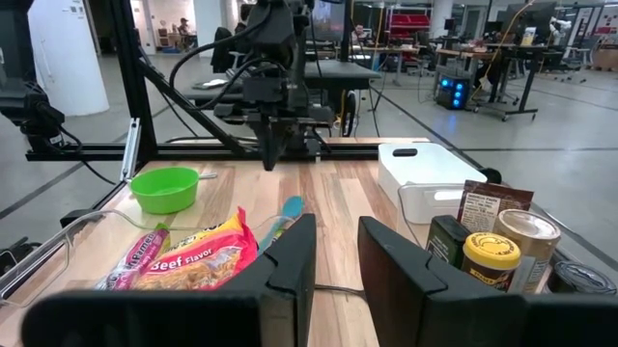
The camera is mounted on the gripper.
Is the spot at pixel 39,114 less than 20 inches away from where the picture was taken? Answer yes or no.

No

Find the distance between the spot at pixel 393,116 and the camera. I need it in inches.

Approx. 175 inches

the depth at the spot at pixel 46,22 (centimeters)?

Approx. 323 centimeters

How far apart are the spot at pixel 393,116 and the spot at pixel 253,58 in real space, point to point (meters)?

Approx. 4.27 meters

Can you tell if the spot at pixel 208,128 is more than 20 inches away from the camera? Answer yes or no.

Yes

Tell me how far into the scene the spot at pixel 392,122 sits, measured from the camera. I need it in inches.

Approx. 162 inches

